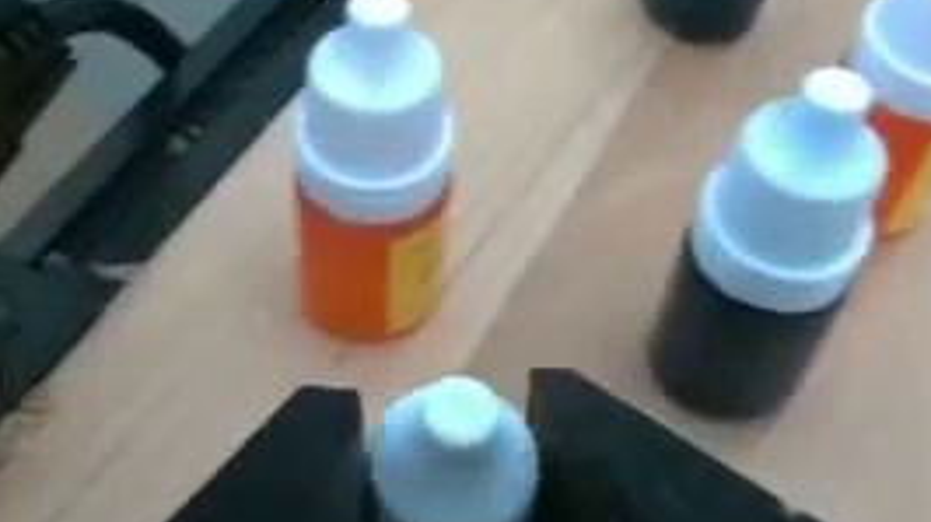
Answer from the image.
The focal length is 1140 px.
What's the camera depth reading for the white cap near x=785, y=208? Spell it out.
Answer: Eleven centimetres
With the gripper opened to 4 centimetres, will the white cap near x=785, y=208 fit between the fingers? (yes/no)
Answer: Yes
